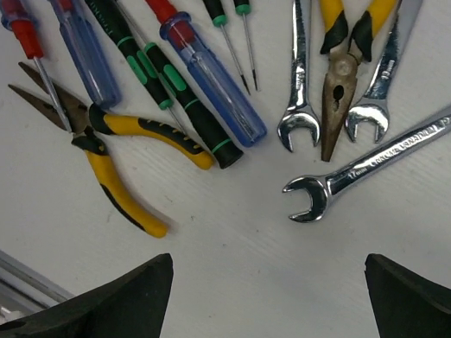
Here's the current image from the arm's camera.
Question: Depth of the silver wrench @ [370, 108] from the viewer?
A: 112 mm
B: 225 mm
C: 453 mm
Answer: B

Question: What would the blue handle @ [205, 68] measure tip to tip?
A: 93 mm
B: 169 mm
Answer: A

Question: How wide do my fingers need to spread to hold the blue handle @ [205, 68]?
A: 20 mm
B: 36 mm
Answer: A

